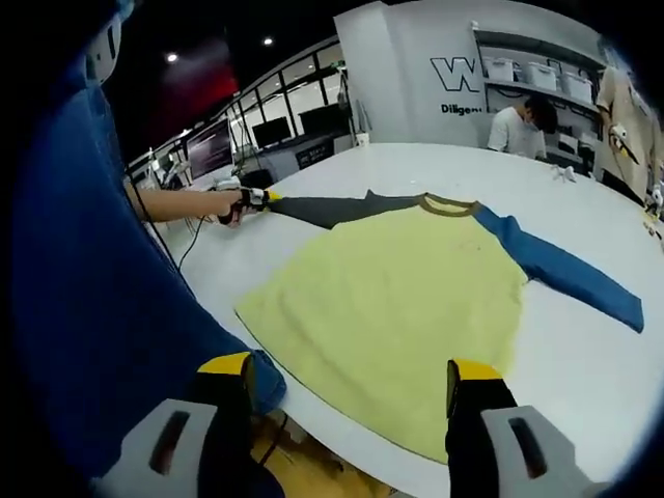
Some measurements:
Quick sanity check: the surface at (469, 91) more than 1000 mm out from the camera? yes
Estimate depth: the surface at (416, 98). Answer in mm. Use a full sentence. Along the camera's viewing axis, the surface at (416, 98) is 2055 mm out.
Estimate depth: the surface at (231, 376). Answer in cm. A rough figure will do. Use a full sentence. Measured from the camera, the surface at (231, 376) is 8 cm away.
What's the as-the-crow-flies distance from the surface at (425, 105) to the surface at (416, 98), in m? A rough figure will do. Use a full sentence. From the surface at (425, 105) to the surface at (416, 98) it is 0.15 m.
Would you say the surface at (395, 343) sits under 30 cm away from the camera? yes
